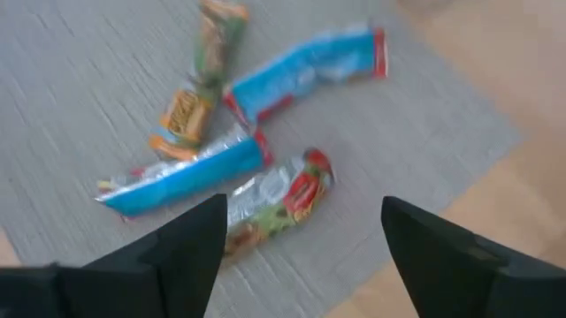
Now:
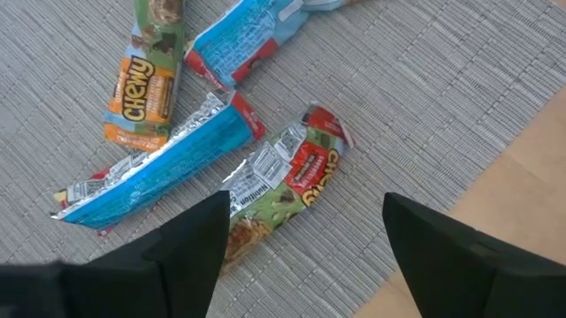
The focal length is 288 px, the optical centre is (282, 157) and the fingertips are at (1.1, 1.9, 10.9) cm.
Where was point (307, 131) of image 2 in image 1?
[304, 165]
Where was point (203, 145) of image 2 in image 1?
[225, 162]
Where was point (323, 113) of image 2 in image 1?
[318, 153]
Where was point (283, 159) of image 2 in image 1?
[284, 183]
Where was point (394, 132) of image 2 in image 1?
[370, 176]
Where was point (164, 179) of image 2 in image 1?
[188, 184]
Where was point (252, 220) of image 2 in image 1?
[253, 225]
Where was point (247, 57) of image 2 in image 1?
[269, 104]
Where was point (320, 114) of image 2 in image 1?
[316, 154]
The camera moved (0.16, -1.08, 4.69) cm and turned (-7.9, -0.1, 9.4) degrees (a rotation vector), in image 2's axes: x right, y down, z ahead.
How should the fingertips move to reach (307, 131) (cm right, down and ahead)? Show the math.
In image 1: (304, 165)
Lens distortion: small
Without the rotation = (304, 165) rotated by (7.9, 0.1, -9.4) degrees = (302, 122)
Parallax in y = 122 - 131 = -9 px, too small to triangulate
Estimated depth ~ 13.5 cm
Right of the camera = (x - centre x) * depth / focal length = (307 - 282) * 13.5 / 288 = 1.2 cm
Down from the camera = (y - centre y) * depth / focal length = (131 - 157) * 13.5 / 288 = -1.2 cm
From the fingertips = (right, down, depth) - fingertips = (1.2, -1.2, 13.5) - (1.1, 1.9, 10.9) = (0.1, -3.1, 2.6) cm
Between the fingers? no
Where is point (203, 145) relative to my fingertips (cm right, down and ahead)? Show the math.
In image 1: (225, 162)
Lens distortion: small
Without the rotation = (225, 162) rotated by (7.9, 0.1, -9.4) degrees = (224, 132)
Parallax in x = 224 - 203 = 21 px
Pixels from centre = 224 - 282 = -58 px
Depth = (focal length * move right - pixels from centre * move ahead) / parallax = (288 * 0.16 - (-58) * 4.69) / 21 = (46.08 - (-272.02)) / 21 = 318.1 / 21 = 15.1 cm
Right of the camera = (x - centre x) * depth / focal length = (203 - 282) * 15.1 / 288 = -4.1 cm
Down from the camera = (y - centre y) * depth / focal length = (145 - 157) * 15.1 / 288 = -0.6 cm
From the fingertips = (right, down, depth) - fingertips = (-4.1, -0.6, 15.1) - (1.1, 1.9, 10.9) = (-5.2, -2.5, 4.2) cm
Between the fingers? no
